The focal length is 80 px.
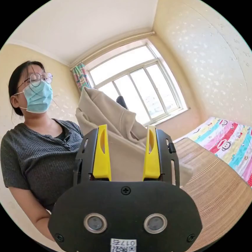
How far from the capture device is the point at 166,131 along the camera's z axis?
193.0 cm

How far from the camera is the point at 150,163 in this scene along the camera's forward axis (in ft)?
0.219

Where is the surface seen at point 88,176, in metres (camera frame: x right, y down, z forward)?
(-0.031, 0.041, 0.056)

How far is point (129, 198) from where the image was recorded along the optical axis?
0.127 ft

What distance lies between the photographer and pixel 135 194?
0.135 ft

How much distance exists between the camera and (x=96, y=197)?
0.039 m

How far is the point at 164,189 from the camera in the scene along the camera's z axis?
0.137 feet

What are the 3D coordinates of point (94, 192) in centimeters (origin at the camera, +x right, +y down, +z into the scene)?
(-2.0, 4.3, 4.1)

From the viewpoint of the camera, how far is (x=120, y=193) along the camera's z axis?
0.042 m

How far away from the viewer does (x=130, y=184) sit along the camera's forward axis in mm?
47

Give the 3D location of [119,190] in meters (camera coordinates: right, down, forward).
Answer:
(-0.004, 0.041, 0.043)

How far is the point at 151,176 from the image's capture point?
58mm
